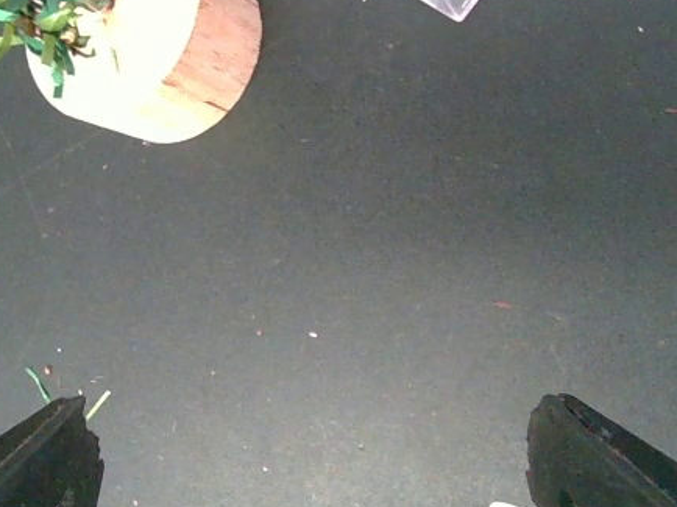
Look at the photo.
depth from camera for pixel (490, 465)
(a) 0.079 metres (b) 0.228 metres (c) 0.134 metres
(b)
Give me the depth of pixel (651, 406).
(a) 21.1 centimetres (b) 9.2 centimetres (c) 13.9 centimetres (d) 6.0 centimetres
(a)
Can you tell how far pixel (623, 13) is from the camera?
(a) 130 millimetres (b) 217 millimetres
(b)
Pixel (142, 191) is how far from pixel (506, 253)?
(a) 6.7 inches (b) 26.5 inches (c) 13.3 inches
(a)
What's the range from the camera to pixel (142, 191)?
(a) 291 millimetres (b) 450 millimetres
(a)
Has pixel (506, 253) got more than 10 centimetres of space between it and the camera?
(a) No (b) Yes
(b)
